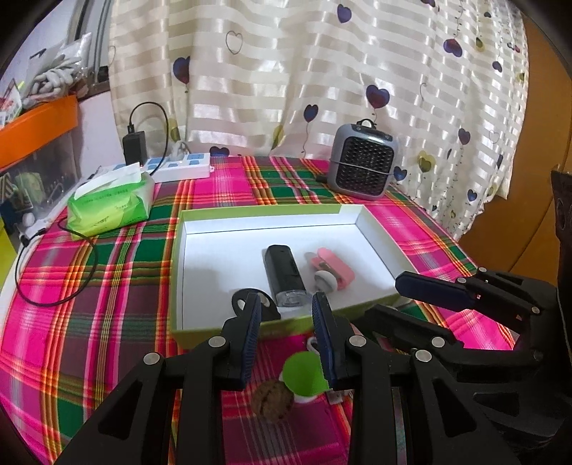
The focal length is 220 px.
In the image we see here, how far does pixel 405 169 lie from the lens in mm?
556

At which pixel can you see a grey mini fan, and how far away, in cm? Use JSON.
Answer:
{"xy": [362, 166], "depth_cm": 35.3}

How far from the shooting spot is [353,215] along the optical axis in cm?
30.5

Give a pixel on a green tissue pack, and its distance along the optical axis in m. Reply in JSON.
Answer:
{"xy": [111, 205], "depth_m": 0.224}

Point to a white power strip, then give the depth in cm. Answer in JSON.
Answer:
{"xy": [181, 168], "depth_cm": 34.8}

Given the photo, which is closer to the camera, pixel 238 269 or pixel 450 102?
pixel 238 269

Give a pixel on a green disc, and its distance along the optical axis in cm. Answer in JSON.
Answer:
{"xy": [304, 373], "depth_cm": 12.7}

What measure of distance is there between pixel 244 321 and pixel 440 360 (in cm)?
9.0

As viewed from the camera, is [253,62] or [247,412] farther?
[253,62]

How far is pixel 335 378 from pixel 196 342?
119 mm

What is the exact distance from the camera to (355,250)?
274mm

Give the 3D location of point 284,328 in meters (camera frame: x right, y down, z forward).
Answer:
(-0.001, 0.064, 0.158)

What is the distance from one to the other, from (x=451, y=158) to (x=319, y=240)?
2.468 ft

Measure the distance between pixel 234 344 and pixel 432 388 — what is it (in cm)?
7.4

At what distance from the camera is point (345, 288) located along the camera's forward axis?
8.83 inches

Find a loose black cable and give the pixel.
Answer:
(53, 304)

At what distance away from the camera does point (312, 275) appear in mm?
233

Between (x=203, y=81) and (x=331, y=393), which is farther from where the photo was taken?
(x=203, y=81)

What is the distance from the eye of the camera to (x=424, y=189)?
648mm

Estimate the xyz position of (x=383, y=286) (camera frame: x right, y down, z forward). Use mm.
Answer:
(113, 51, 234)

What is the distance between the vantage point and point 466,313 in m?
0.212

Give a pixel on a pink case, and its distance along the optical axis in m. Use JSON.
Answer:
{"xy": [333, 266], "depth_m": 0.216}

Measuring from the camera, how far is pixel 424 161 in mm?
573
